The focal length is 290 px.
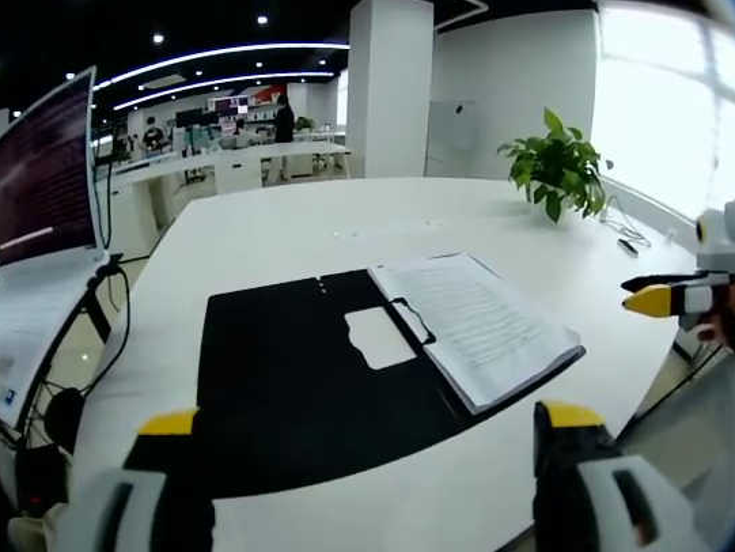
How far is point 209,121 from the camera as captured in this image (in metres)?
4.089

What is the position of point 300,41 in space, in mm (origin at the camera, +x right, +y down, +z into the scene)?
(-1145, -4011, 3565)

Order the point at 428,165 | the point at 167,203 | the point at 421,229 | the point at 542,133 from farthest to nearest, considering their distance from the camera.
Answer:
the point at 428,165 → the point at 167,203 → the point at 542,133 → the point at 421,229

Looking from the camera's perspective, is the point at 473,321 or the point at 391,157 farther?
the point at 391,157

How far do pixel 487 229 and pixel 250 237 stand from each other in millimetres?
588

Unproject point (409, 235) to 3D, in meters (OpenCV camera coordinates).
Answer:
(0.094, -0.090, 0.629)

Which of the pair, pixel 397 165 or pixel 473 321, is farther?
pixel 397 165

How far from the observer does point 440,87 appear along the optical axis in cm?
319.7

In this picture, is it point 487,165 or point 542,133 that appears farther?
point 487,165

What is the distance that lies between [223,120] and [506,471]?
532.3 centimetres

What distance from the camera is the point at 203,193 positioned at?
376.6cm

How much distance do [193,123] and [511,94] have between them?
5.137m

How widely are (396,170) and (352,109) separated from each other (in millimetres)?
852

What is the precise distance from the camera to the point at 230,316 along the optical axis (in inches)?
14.64

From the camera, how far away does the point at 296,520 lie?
6.19 inches

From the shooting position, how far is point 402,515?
0.539 ft

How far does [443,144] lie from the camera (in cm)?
327.3

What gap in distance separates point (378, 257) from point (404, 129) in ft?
8.760

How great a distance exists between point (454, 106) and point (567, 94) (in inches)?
58.44

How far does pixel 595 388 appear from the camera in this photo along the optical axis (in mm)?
255

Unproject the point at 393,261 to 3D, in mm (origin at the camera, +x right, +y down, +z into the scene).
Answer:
(47, -26, 521)

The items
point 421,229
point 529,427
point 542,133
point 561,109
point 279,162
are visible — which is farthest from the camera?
point 279,162

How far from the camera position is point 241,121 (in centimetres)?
402.2
